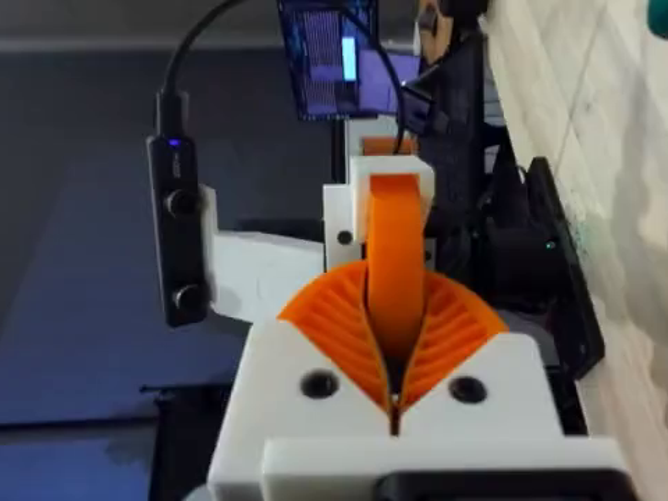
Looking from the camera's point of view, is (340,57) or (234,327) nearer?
(340,57)

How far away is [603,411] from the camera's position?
1.230ft

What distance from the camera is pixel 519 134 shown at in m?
0.540

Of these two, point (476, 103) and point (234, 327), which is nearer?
point (476, 103)

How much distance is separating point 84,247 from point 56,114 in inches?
37.07

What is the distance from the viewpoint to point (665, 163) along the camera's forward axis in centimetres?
28.2

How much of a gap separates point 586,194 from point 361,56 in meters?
1.873

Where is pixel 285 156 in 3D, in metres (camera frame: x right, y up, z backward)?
(-0.262, 0.521, -2.847)

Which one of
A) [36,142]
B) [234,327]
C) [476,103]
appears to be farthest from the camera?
[36,142]

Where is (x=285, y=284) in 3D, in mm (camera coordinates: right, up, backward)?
(-29, -21, -322)

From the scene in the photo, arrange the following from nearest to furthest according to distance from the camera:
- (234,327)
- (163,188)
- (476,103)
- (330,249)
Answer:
(330,249), (163,188), (476,103), (234,327)

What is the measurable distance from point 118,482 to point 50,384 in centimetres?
52.4

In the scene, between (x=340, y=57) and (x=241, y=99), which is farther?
(x=241, y=99)

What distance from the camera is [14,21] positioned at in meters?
3.306

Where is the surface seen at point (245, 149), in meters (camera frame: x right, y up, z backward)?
(-0.485, 0.561, -2.876)

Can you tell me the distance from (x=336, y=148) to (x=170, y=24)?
5.174 ft

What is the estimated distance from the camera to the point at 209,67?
3355mm

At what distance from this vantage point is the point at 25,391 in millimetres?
2284

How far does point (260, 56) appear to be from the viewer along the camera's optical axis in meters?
3.476

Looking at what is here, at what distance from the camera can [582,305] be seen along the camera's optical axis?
383 millimetres

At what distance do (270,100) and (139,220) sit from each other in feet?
3.363

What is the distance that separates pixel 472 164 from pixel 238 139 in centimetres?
230.1

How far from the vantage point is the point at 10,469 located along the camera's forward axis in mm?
2165
